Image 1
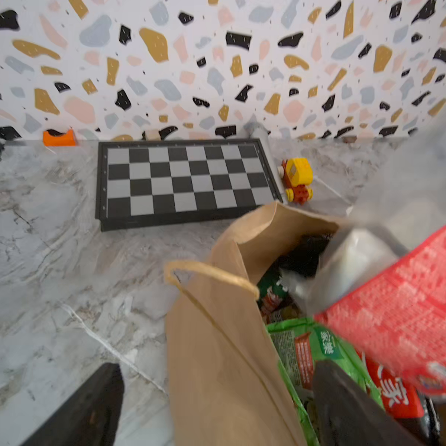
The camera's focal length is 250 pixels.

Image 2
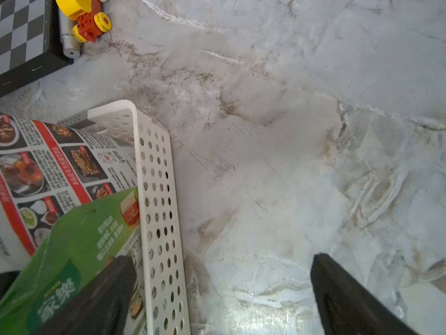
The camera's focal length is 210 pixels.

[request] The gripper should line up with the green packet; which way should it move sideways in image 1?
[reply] right
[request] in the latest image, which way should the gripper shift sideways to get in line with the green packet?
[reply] left
